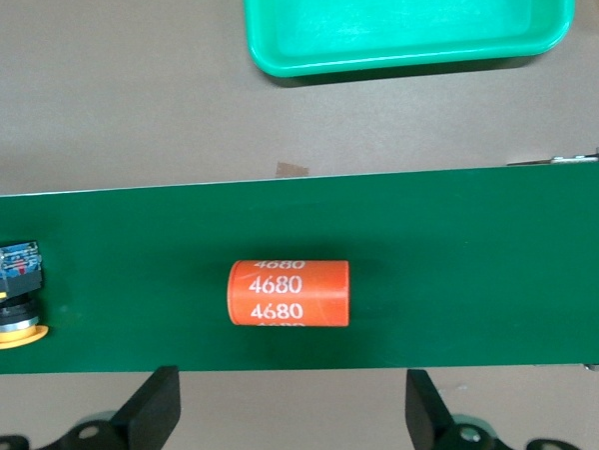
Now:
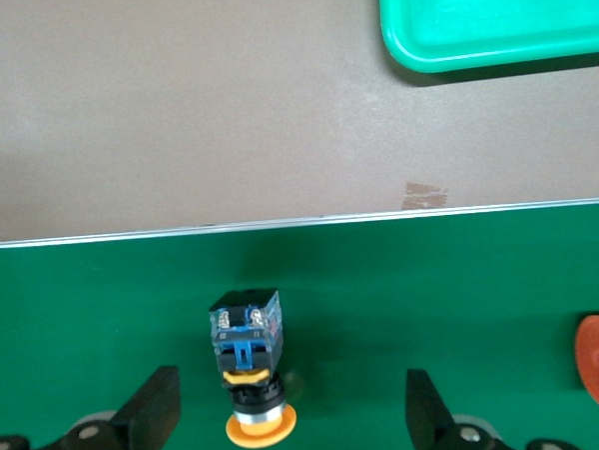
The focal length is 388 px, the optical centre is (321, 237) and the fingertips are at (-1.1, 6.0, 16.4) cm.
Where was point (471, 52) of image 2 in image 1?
[317, 62]
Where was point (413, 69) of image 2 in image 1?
[271, 74]
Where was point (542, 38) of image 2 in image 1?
[372, 53]
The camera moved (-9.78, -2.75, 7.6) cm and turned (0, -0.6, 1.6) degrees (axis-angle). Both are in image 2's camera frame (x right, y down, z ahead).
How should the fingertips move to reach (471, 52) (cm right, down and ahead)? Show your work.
Same point in image 1: (317, 62)
Lens distortion: small
With the camera's turn undone = (317, 62) rotated by (0, 0.6, -1.6) degrees = (316, 62)
Disparity in x = 316 - 471 = -155 px
Pixels from centre = 316 - 321 = -5 px
Depth = (focal length * move right - pixels from centre * move ahead) / disparity = (388 * (-9.78) - (-5) * 7.6) / (-155) = (-3794.64 - (-38)) / (-155) = -3756.64 / (-155) = 24.2 cm
Right of the camera ~ 9.5 cm
Down from the camera ~ -11.7 cm
From the fingertips = (right, down, depth) - fingertips = (9.5, -11.7, 24.2) - (-1.1, 6.0, 16.4) = (10.6, -17.7, 7.8) cm
Between the fingers? no
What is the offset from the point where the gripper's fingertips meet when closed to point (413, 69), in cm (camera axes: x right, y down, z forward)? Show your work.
Same point in image 1: (271, 74)
Lens distortion: small
With the camera's turn undone = (271, 74) rotated by (0, 0.6, -1.6) degrees = (271, 76)
Disparity in x = 271 - 413 = -142 px
Pixels from centre = 271 - 321 = -50 px
Depth = (focal length * move right - pixels from centre * move ahead) / disparity = (388 * (-9.78) - (-50) * 7.6) / (-142) = (-3794.64 - (-380)) / (-142) = -3414.64 / (-142) = 24.0 cm
Right of the camera = (x - centre x) * depth / focal length = (413 - 321) * 24.0 / 388 = 5.7 cm
Down from the camera = (y - centre y) * depth / focal length = (69 - 237) * 24.0 / 388 = -10.4 cm
From the fingertips = (right, down, depth) - fingertips = (5.7, -10.4, 24.0) - (-1.1, 6.0, 16.4) = (6.8, -16.4, 7.6) cm
Between the fingers? no
